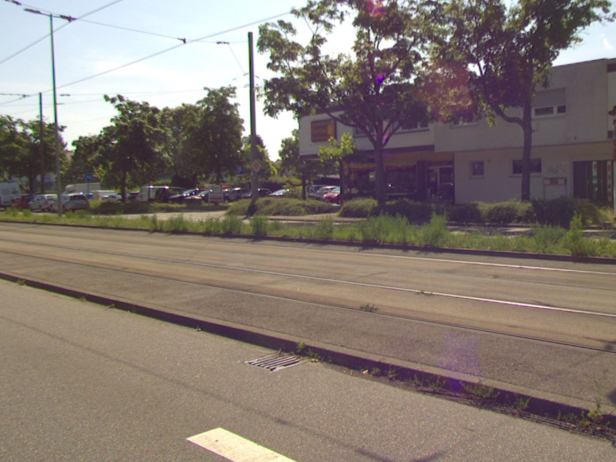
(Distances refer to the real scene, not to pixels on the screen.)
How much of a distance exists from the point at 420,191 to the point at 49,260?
25.9 metres

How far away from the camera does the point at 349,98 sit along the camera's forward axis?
26.6m

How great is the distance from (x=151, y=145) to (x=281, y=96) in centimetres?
2097

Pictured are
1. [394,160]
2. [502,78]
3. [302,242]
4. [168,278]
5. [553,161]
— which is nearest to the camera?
[168,278]

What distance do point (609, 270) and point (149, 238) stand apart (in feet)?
50.2

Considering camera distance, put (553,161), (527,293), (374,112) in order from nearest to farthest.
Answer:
1. (527,293)
2. (374,112)
3. (553,161)

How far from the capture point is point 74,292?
32.6 ft

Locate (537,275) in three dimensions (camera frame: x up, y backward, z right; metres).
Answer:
(-0.71, -9.36, 3.74)

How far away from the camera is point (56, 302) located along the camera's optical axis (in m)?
9.59

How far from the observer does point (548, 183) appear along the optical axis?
30.2 m

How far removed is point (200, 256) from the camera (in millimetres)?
14555

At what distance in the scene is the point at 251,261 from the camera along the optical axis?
12841mm

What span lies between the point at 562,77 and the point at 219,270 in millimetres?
22538

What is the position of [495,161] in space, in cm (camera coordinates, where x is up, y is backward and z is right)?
(386, -3275, 1072)

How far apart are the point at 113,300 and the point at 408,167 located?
30.7 m

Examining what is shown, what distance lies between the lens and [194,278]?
1086cm

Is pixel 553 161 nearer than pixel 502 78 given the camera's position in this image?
No

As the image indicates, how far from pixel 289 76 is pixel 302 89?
421 centimetres

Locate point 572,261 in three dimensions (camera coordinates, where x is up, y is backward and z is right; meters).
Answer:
(-0.56, -10.46, 4.85)

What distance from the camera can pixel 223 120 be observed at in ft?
164

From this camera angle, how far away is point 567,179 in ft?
97.0

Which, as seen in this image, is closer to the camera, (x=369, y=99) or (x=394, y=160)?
(x=369, y=99)
